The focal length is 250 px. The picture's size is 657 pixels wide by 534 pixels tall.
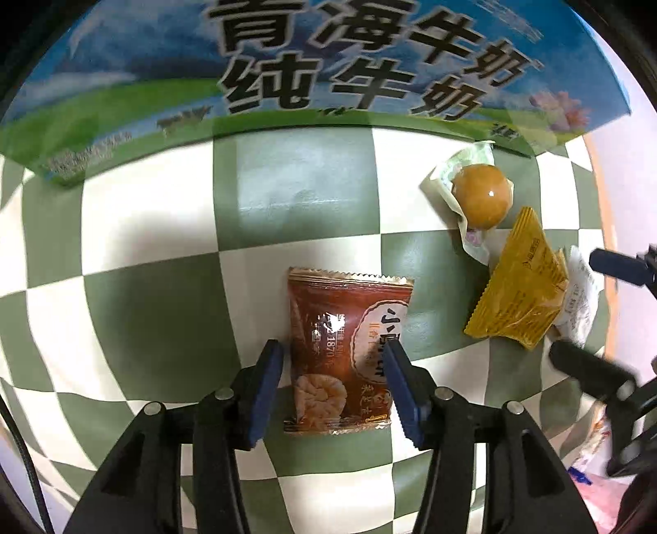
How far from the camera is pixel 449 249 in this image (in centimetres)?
13.4

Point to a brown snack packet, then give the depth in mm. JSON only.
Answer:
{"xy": [345, 353], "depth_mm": 122}

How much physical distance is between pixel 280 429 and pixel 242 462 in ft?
0.134

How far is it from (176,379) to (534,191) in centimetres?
28.0

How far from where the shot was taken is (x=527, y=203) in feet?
0.479

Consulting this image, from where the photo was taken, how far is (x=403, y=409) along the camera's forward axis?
0.081m

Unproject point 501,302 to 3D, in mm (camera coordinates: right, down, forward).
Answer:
(105, 16, 130)

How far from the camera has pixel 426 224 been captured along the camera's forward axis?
131 mm

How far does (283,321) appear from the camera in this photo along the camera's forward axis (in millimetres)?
121

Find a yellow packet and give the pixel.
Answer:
(522,291)

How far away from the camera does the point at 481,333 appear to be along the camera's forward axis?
0.137 m

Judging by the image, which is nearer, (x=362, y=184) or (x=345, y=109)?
(x=345, y=109)

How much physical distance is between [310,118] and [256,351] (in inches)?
4.57

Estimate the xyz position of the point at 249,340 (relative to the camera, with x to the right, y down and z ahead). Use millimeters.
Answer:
(-40, 32, 118)

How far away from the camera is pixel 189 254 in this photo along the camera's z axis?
0.109m

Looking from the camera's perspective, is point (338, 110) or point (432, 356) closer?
point (338, 110)

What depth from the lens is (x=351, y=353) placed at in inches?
4.81

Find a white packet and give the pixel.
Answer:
(579,296)

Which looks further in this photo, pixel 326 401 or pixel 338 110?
pixel 326 401

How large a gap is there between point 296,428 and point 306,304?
75 millimetres

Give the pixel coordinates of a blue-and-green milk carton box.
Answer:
(328, 69)

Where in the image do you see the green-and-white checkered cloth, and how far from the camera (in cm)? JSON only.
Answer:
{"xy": [164, 229], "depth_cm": 10.6}
